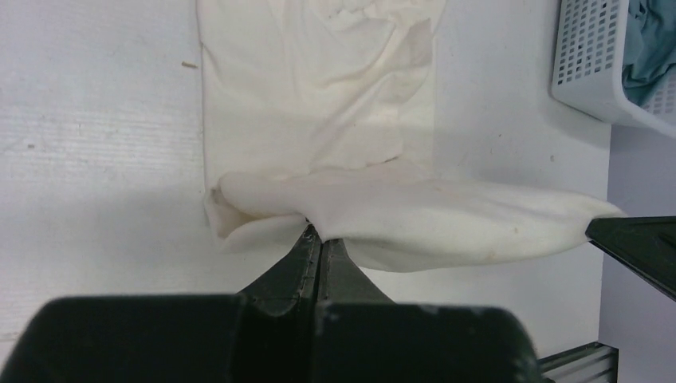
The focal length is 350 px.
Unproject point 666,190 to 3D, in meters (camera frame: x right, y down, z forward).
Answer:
(0.573, -0.010, 0.591)

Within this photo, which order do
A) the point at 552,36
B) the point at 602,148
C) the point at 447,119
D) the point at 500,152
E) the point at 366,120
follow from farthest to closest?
the point at 602,148, the point at 552,36, the point at 500,152, the point at 447,119, the point at 366,120

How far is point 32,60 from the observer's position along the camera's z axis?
23.5cm

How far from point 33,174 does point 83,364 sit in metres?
0.281

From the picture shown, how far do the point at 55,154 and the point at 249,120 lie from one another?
14.4cm

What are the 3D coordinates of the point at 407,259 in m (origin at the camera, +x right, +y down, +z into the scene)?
(0.039, 0.034, 0.186)

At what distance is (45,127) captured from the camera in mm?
239

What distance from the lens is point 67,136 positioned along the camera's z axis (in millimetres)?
245

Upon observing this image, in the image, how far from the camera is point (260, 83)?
12.25 inches

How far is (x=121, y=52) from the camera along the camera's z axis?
25.9 centimetres

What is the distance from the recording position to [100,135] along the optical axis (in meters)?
0.255

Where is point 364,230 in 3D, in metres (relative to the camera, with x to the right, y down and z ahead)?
(0.013, 0.015, 0.153)

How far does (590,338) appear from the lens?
24.06 inches

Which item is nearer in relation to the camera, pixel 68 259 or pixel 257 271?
pixel 68 259

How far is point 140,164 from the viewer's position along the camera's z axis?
26.8 centimetres

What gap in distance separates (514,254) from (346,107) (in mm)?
218

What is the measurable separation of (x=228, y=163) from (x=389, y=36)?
8.98 inches

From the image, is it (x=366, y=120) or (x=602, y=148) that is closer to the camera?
(x=366, y=120)

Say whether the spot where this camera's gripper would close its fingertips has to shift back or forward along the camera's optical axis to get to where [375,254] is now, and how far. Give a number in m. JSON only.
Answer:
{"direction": "forward", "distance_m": 0.026}

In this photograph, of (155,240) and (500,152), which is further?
(500,152)

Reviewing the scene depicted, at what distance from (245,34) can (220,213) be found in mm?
159

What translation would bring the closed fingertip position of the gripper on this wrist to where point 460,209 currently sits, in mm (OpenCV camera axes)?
(72, -10, 35)

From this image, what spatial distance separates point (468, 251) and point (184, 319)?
18.1 centimetres

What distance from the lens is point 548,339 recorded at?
54.8 centimetres

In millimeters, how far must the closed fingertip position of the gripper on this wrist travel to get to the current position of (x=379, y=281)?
256

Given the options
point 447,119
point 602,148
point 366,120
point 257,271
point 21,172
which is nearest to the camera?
point 21,172

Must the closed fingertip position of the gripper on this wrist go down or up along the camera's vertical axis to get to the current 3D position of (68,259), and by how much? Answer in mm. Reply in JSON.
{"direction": "down", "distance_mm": 29}
